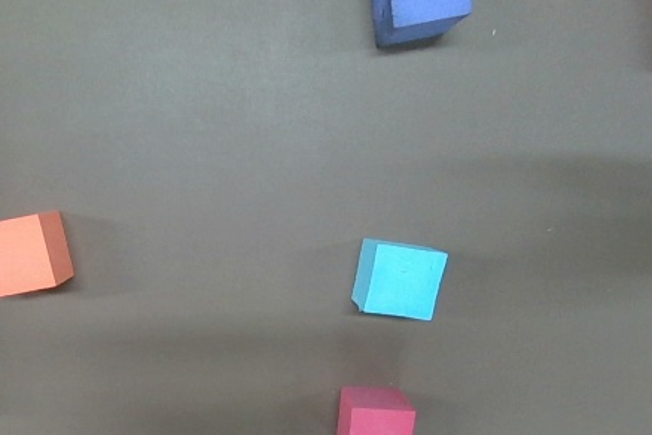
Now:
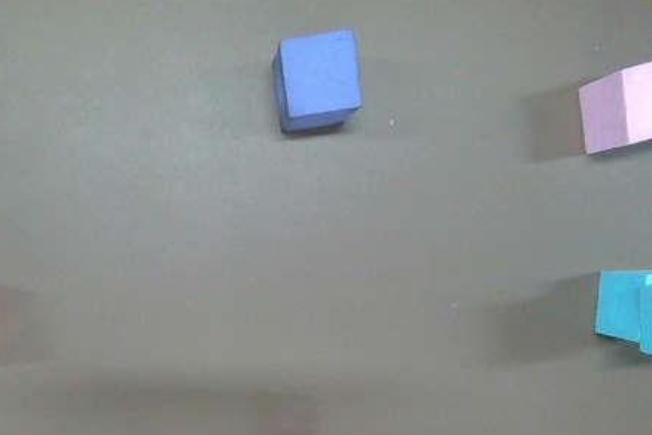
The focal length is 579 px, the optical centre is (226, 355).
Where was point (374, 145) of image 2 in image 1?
[474, 58]
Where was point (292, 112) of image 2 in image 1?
[397, 22]
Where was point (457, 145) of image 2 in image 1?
[565, 55]
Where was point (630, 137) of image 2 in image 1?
out of view
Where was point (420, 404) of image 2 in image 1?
[509, 332]
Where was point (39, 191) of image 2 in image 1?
[124, 117]
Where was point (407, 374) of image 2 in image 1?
[497, 302]
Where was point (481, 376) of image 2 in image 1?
[574, 303]
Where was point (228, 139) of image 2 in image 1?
[320, 56]
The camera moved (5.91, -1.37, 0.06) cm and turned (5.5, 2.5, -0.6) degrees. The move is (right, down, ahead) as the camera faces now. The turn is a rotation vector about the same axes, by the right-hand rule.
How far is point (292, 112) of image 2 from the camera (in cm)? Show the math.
In image 1: (397, 22)
Lens distortion: small
Corrected for the turn = (397, 22) rotated by (-5.5, -2.5, 0.6) degrees = (365, 97)
Shift in x = 365 - 292 = 73 px
Pixels from centre = 365 - 226 = 139 px
Depth = (focal length * move right - pixels from centre * move ahead) / shift = (579 * 5.91 - 139 * 0.06) / 73 = (3421.89 - 8.34) / 73 = 3413.55 / 73 = 46.8 cm
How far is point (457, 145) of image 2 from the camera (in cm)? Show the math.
In image 1: (565, 55)
Lens distortion: small
Corrected for the turn = (565, 55) rotated by (-5.5, -2.5, 0.6) degrees = (521, 132)
Shift in x = 521 - 457 = 64 px
Pixels from centre = 521 - 226 = 295 px
Depth = (focal length * move right - pixels from centre * move ahead) / shift = (579 * 5.91 - 295 * 0.06) / 64 = (3421.89 - 17.7) / 64 = 3404.19 / 64 = 53.2 cm
